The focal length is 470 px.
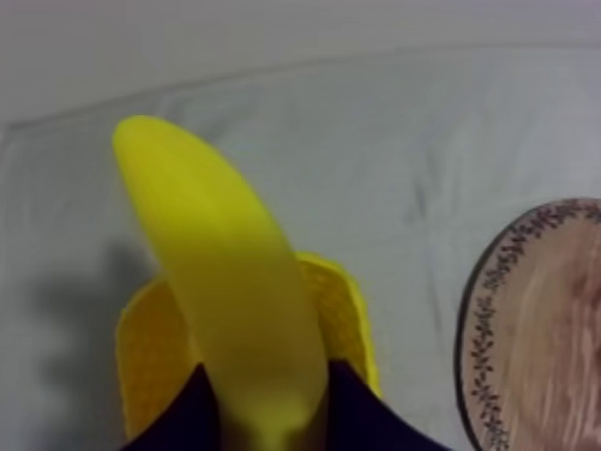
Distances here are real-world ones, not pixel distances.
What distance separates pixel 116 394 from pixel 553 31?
2.097 feet

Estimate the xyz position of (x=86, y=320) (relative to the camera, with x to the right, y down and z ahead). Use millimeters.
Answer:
(-215, 97, 428)

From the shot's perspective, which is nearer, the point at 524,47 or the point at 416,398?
the point at 416,398

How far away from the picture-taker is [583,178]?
0.458m

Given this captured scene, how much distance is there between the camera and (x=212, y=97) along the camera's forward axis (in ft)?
1.624

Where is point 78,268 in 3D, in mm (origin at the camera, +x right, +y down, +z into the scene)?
(-229, 44, 442)

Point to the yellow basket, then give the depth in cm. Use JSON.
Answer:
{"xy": [142, 361], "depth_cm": 31.8}

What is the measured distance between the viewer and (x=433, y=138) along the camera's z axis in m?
0.475

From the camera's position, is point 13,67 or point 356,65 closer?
point 13,67

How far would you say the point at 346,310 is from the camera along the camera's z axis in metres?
0.331

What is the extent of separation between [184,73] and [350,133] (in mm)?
195

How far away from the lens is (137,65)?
45.6 centimetres

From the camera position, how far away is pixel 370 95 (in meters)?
0.491

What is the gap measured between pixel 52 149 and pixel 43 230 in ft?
0.325

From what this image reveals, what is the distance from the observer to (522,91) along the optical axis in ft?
1.599

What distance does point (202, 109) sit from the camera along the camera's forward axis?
0.491m

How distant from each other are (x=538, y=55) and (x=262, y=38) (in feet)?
1.120
